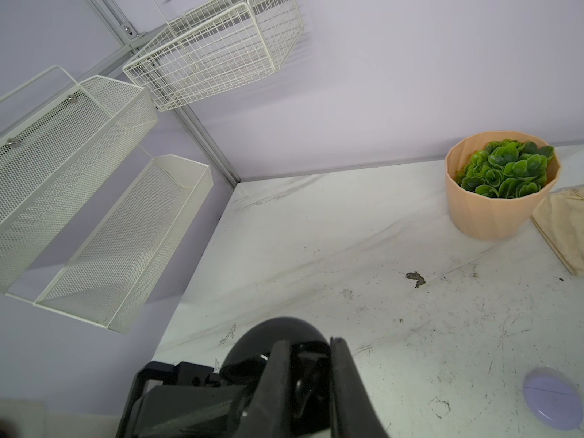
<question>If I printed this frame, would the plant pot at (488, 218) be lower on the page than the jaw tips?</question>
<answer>No.</answer>
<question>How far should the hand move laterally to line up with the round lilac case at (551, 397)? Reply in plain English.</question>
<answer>Compared with the fingertips, the round lilac case sits off to the side by 278 mm to the right.</answer>
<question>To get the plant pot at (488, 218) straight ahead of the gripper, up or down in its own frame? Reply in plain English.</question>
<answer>For pointing at the plant pot at (488, 218), the required vertical shift in the gripper's frame is down.</answer>
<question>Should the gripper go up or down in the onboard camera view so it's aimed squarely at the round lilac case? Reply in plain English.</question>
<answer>To aim directly at the round lilac case, the end effector must shift, in its own camera frame, down.</answer>
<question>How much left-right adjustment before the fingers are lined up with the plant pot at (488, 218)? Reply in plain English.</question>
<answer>The lateral shift required before the jaws line up with the plant pot is 271 mm to the right.</answer>
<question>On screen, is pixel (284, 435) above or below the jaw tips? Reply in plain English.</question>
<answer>In the 2D image, pixel (284, 435) is below the jaw tips.</answer>
